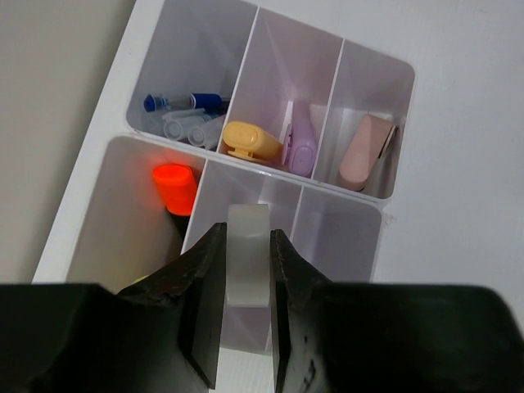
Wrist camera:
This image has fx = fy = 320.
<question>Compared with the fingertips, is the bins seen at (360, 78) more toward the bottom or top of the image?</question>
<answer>top</answer>
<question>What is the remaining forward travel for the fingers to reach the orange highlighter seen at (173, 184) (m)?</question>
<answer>0.053</answer>
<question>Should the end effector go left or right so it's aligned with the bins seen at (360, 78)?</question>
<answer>right</answer>
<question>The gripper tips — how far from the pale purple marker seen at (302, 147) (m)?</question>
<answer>0.061</answer>
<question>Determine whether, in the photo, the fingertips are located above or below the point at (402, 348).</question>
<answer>above</answer>
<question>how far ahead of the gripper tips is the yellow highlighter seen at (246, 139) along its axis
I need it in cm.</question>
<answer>4.8</answer>
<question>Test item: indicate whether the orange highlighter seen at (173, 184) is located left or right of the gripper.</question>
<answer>left</answer>
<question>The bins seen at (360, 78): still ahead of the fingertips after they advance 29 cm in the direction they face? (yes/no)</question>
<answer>no</answer>
